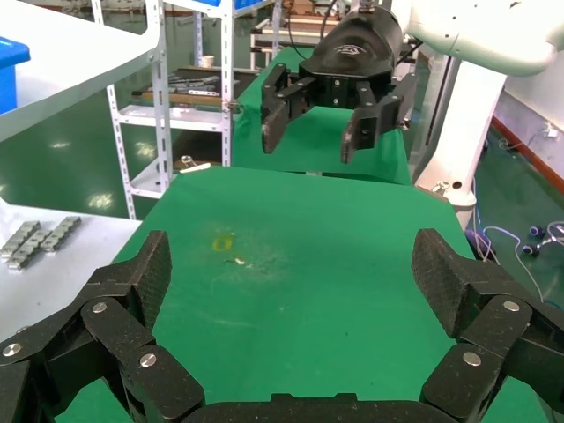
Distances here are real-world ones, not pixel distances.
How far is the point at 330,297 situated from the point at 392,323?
3.53 inches

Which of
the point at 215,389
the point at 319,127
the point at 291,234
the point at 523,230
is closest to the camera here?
the point at 215,389

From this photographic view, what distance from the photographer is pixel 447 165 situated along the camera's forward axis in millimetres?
1696

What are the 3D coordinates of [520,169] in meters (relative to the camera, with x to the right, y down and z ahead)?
(1.786, -0.314, 2.954)

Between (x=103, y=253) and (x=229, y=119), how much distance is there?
767 millimetres

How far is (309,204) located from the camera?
29.77 inches

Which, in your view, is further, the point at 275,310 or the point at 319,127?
the point at 319,127

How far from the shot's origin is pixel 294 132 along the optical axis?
1.291 meters

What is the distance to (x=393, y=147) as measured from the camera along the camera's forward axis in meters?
1.247

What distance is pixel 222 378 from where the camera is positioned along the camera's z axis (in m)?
0.437

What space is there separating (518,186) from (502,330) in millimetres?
3084

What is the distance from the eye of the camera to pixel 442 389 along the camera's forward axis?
79 mm

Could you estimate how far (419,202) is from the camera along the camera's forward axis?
2.588ft

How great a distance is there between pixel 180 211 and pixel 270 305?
27.1 centimetres

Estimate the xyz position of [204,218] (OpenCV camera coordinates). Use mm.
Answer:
(-140, 13, 682)

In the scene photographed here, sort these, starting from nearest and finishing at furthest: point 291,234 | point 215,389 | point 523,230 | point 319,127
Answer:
point 215,389 < point 291,234 < point 319,127 < point 523,230

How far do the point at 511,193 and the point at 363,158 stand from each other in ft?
6.041

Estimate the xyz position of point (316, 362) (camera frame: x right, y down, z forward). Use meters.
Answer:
(0.042, 0.184, 0.467)

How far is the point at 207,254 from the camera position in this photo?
60.6 centimetres

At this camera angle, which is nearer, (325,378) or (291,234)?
(325,378)

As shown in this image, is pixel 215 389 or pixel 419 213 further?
pixel 419 213

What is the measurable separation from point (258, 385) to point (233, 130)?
3.280ft

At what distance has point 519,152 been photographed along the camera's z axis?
3.161m
